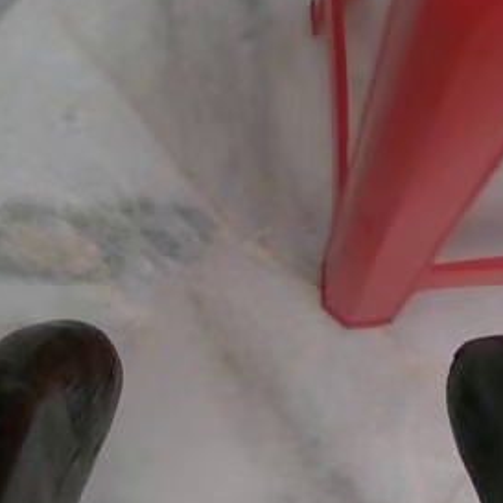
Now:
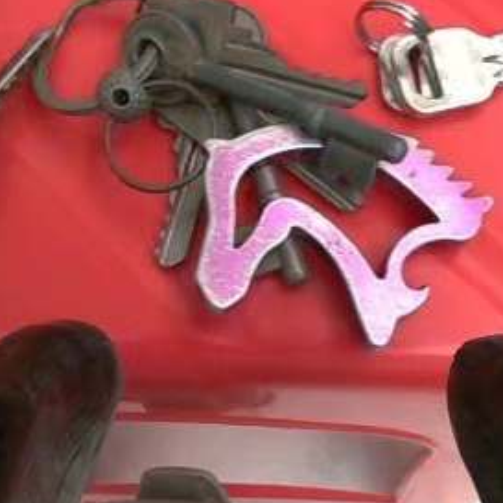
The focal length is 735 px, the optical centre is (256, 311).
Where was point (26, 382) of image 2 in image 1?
on the gripper
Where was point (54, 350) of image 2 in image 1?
on the gripper
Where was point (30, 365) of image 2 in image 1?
on the gripper
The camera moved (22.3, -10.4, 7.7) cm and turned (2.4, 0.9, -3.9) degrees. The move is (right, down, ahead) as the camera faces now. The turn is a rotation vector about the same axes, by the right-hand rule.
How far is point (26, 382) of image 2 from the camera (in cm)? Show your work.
Same point in image 1: it moves with the camera, so can't triangulate
Estimated depth ~ 7.8 cm
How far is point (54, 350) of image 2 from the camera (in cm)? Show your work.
Same point in image 1: it moves with the camera, so can't triangulate
Estimated depth ~ 8.8 cm
